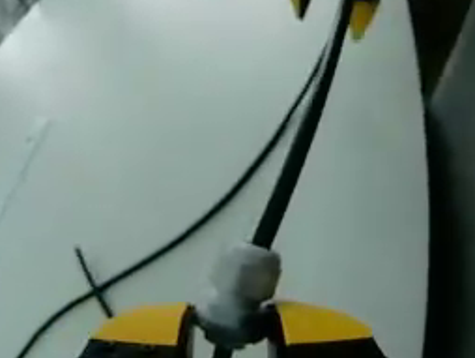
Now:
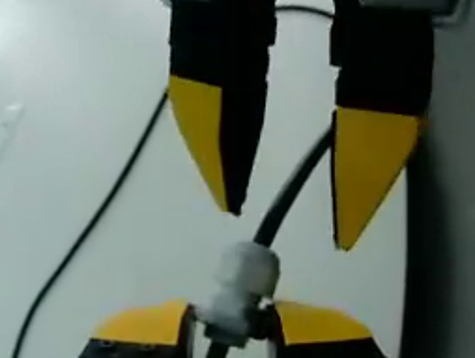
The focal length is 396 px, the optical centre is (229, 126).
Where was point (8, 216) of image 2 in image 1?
[30, 227]
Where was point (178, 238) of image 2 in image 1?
[206, 255]
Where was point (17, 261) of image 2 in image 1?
[38, 271]
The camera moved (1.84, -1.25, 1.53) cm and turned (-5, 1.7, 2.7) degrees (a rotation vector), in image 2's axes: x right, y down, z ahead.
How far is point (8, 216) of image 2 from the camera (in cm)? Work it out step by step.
Same point in image 1: (30, 227)
Lens distortion: too large to triangulate
Depth by eye ≈ 46.3 cm
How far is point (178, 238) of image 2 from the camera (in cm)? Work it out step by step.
Same point in image 1: (206, 255)
Lens distortion: too large to triangulate
Depth by eye ≈ 34.2 cm
